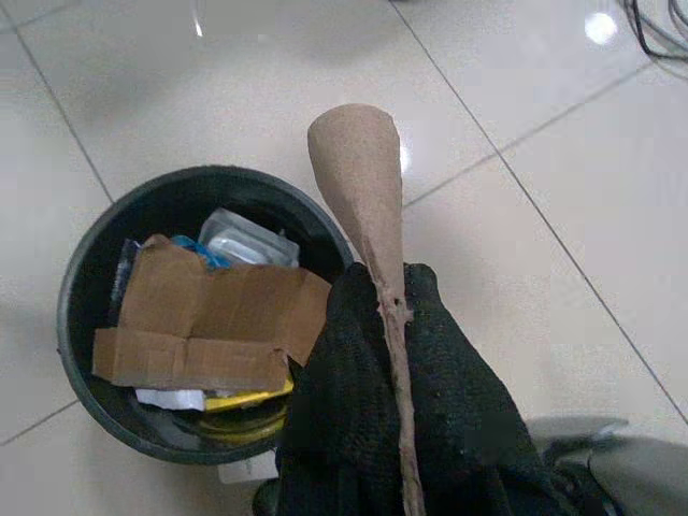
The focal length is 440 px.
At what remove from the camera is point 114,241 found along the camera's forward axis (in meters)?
0.398

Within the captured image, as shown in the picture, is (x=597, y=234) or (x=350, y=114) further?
(x=597, y=234)

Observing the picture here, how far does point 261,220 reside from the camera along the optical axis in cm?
45.1

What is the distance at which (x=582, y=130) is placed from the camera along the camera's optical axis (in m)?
0.717

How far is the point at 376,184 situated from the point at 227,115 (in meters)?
0.624

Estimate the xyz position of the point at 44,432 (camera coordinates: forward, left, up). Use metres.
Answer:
(0.528, 0.372, -0.215)

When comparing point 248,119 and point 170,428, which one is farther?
point 248,119

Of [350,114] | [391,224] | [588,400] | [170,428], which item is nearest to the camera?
[391,224]

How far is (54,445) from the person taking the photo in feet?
1.726

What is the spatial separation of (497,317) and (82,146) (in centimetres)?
64.4

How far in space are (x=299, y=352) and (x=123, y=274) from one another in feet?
0.604

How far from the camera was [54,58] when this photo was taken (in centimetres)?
64.1

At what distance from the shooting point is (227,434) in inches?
16.04

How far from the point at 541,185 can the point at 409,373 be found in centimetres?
70.1

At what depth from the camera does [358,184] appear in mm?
90

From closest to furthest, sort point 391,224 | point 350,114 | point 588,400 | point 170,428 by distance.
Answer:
point 391,224, point 350,114, point 170,428, point 588,400

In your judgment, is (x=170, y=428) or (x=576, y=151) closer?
(x=170, y=428)

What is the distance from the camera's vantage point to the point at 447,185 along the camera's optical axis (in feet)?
2.195

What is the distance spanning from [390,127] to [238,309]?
31.5cm

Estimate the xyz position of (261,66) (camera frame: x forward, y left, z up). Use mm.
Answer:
(675, 135, 297)

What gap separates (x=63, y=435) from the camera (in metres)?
0.528

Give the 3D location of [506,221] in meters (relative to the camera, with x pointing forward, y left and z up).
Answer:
(0.666, -0.241, 0.054)

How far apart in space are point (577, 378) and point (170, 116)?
0.702m
